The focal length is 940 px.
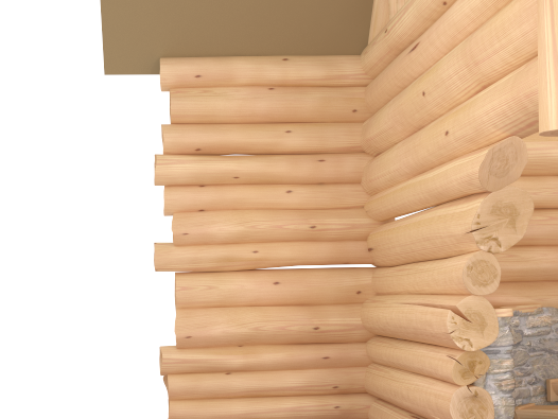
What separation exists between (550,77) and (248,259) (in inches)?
217

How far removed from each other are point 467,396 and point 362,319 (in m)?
3.04

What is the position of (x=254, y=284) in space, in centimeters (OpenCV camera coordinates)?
(-28, 85, 1062)

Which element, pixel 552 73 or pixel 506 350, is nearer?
pixel 552 73

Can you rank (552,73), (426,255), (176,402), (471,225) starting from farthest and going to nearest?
(176,402), (426,255), (471,225), (552,73)

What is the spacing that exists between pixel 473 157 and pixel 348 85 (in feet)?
12.8

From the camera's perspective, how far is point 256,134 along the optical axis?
10667 mm

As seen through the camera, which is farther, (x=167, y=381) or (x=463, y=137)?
(x=167, y=381)

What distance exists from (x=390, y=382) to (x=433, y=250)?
173 cm

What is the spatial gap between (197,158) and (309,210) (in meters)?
1.40

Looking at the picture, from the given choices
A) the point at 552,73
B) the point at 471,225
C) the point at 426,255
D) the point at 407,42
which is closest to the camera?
the point at 552,73

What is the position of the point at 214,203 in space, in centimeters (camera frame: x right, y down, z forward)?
(-72, -7, 1062)

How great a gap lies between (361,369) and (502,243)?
362 centimetres

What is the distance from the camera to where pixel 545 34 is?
5712mm

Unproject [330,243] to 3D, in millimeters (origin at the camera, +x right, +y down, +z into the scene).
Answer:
(588, 393, 10813)

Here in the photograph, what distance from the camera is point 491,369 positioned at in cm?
776

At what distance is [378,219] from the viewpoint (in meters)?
10.6

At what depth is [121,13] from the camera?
1036 cm

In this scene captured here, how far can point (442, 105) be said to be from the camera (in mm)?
8187

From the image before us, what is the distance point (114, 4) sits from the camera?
33.8 ft

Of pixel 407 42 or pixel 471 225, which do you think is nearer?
pixel 471 225

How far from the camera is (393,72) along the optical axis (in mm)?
9611

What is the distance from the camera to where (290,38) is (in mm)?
10792
